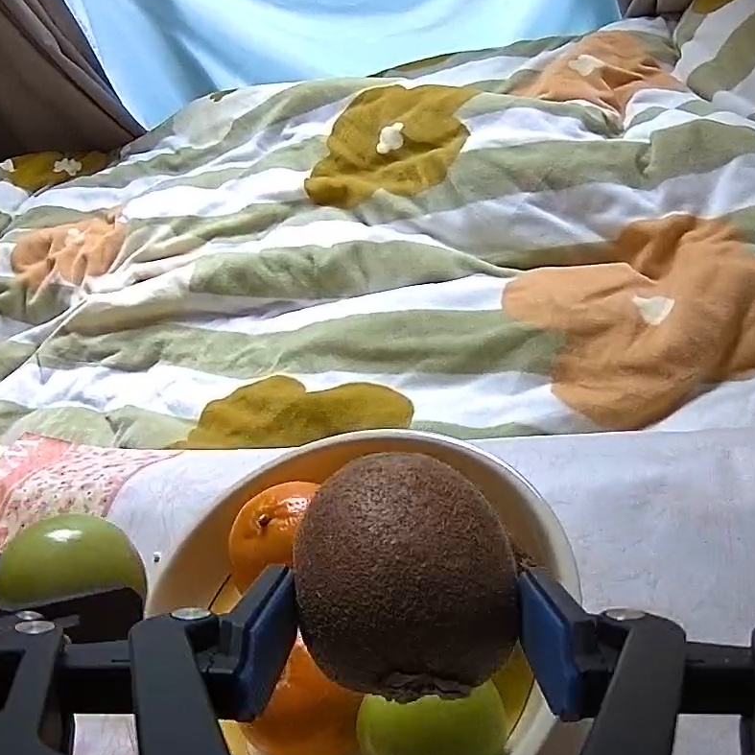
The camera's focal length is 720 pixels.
How far is the brown fuzzy kiwi near (404, 556) located from the bowl near (197, 574)?
Answer:
~23.2 cm
What's the distance between the apple near (431, 738) and the flowered quilt near (719, 214)?
Answer:
~61.2 cm
Across, is the brown fuzzy kiwi near (404, 556) bigger than 2.2 cm? True or false?
Answer:
True
Identify the one closer to the camera: the bowl near (197, 574) or the flowered quilt near (719, 214).
Answer:
The bowl
